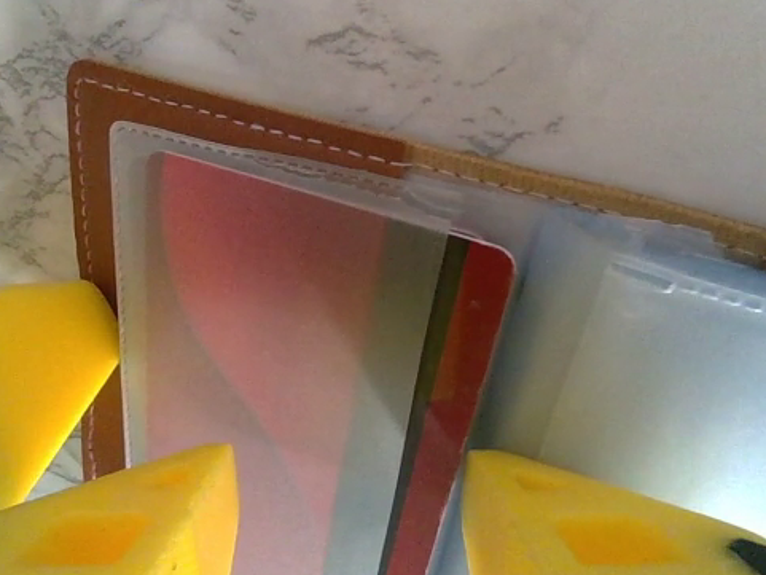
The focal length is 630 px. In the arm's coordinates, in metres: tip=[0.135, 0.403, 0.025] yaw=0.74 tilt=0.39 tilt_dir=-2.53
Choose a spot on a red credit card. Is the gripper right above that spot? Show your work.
Red credit card: pixel (472, 376)
Spot straight below the gripper: (371, 447)
Gap right in the picture ~ 0.016 m
Gap up in the picture ~ 0.017 m
Picture right, in the arm's axes = (cos(yaw), sin(yaw)) = (cos(0.74), sin(0.74)) = (0.738, 0.674)
Picture up, in the arm's axes = (-sin(yaw), cos(yaw)) = (-0.674, 0.738)
Move = gap right * picture right + gap up * picture up = 0.016 * (0.738, 0.674) + 0.017 * (-0.674, 0.738) = (0.000, 0.023) m
New position = tip + move = (0.135, 0.403) + (0.000, 0.023) = (0.135, 0.426) m
Distance to move = sqrt(0.000**2 + 0.023**2) = 0.023 m
Lined up (within 0.02 m)? 0.023 >= 0.02, so no
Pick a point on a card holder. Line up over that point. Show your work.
Card holder: pixel (94, 217)
Spot straight below the gripper: (371, 447)
Gap right in the picture ~ -0.052 m
Gap up in the picture ~ 0.031 m
Picture right, in the arm's axes = (cos(yaw), sin(yaw)) = (cos(0.74), sin(0.74)) = (0.738, 0.674)
Picture up, in the arm's axes = (-sin(yaw), cos(yaw)) = (-0.674, 0.738)
Move = gap right * picture right + gap up * picture up = -0.052 * (0.738, 0.674) + 0.031 * (-0.674, 0.738) = (-0.059, -0.012) m
New position = tip + move = (0.135, 0.403) + (-0.059, -0.012) = (0.076, 0.391) m
Distance to move = sqrt((-0.059)**2 + (-0.012)**2) = 0.060 m
Lined up before the move (within 0.02 m)? 0.060 >= 0.02, so no
